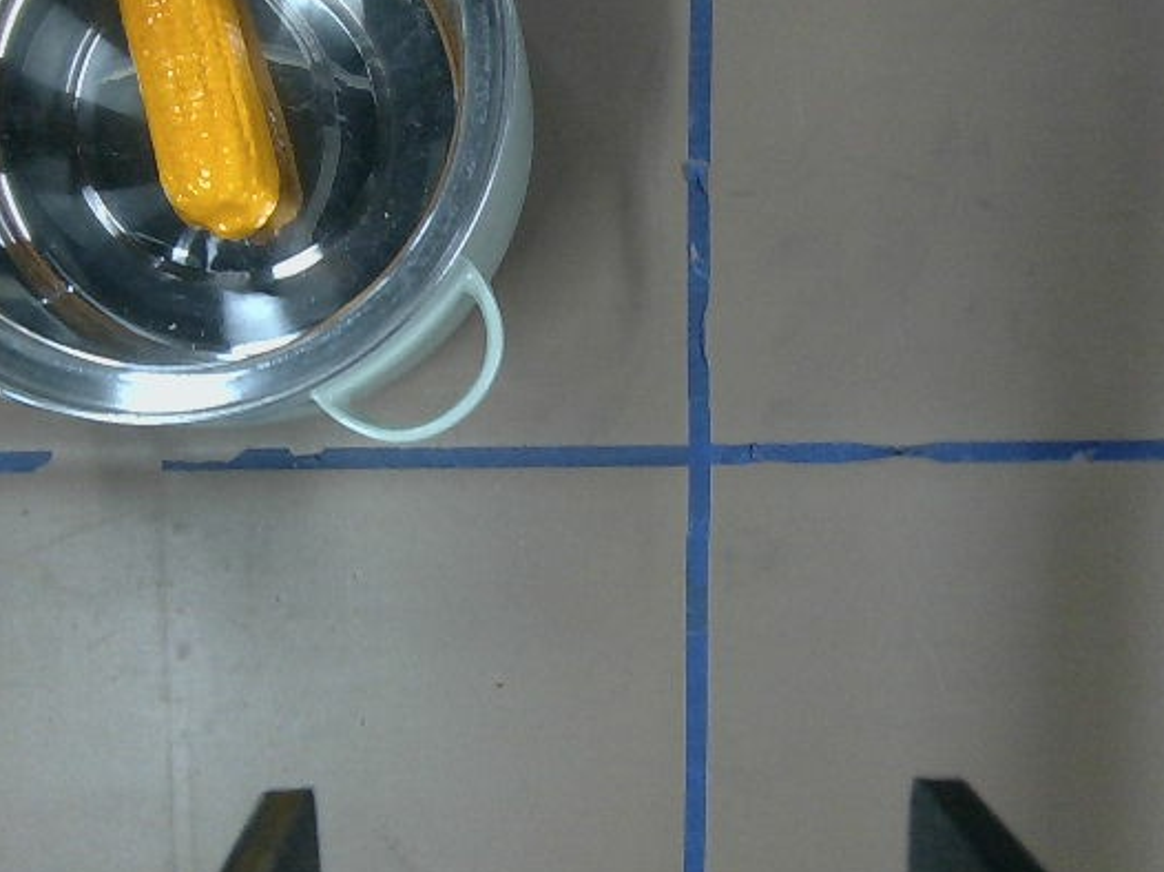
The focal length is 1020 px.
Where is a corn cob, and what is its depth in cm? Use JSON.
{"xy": [229, 178], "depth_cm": 38.0}
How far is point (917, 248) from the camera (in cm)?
46.1
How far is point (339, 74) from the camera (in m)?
0.428
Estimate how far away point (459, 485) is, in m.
0.471
